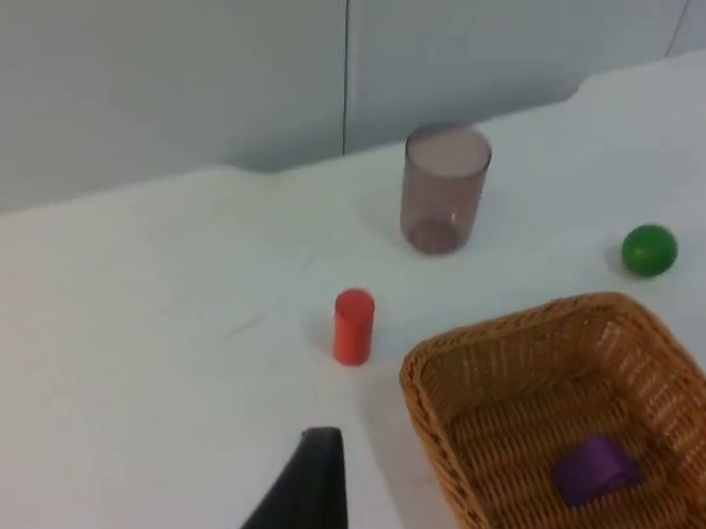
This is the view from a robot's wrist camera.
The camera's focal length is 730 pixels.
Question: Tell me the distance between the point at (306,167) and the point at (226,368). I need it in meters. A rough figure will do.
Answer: 0.25

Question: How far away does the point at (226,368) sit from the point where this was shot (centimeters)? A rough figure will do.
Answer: 56

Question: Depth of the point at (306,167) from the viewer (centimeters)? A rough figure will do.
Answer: 73

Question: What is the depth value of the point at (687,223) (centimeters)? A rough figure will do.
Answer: 69

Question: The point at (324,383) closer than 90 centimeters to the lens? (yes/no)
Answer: yes

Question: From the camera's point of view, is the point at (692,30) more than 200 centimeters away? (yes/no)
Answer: no

